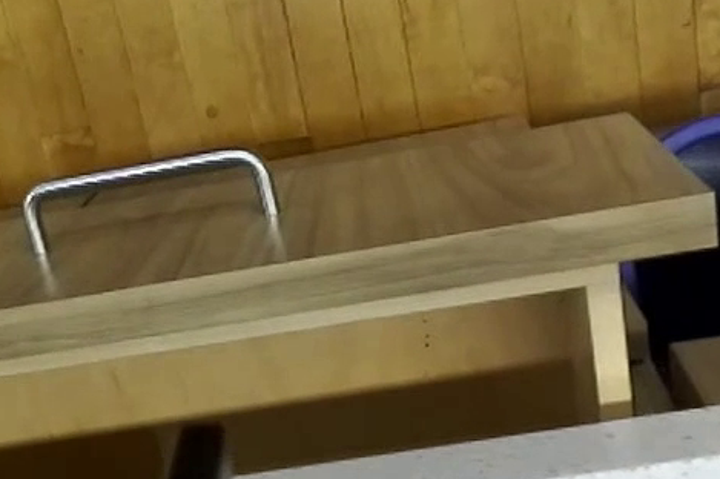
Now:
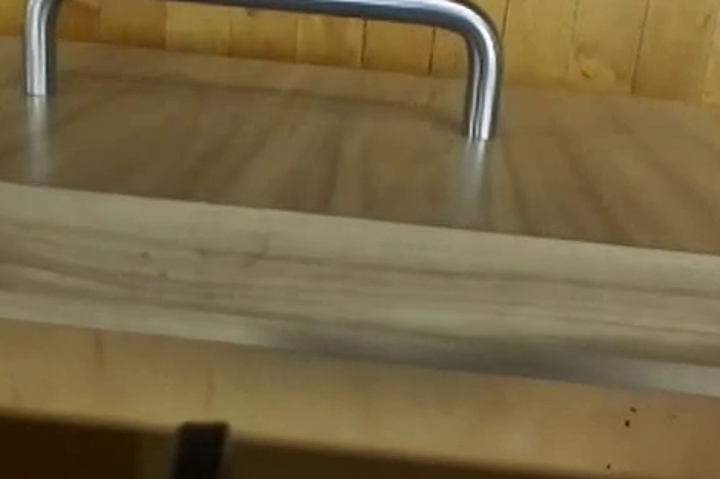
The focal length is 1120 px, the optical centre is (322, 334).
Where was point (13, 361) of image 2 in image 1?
[69, 403]
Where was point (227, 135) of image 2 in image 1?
[136, 251]
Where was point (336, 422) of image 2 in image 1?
[261, 389]
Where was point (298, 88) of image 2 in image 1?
[182, 207]
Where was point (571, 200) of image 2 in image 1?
[297, 240]
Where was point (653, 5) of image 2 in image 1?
[522, 21]
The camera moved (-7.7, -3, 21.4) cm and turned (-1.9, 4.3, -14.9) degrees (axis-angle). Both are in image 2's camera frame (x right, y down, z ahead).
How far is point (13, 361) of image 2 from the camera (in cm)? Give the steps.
In image 1: (69, 403)
Lens distortion: small
Corrected for the turn = (69, 403) rotated by (1.9, -4.3, 14.9) degrees = (-25, 288)
Parallax in y = 288 − 361 = -73 px
Pixels from centre = 288 − 334 = -46 px
Depth = (focal length × move down − pixels from centre × move ahead) ÷ parallax = (1120 × (-3) − (-46) × 21.4) ÷ (-73) = (-3360 − (-984.4)) ÷ (-73) = -2375.6 ÷ (-73) = 32.5 cm
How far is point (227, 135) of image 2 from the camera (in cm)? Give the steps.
In image 1: (136, 251)
Lens distortion: small
Corrected for the turn = (136, 251) rotated by (1.9, -4.3, 14.9) degrees = (82, 156)
Parallax in x = 82 − 227 = -145 px
Pixels from centre = 82 − 322 = -240 px
Depth = (focal length × move right − pixels from centre × move ahead) ÷ parallax = (1120 × (-7.7) − (-240) × 21.4) ÷ (-145) = (-8624 − (-5136)) ÷ (-145) = -3488 ÷ (-145) = 24.1 cm
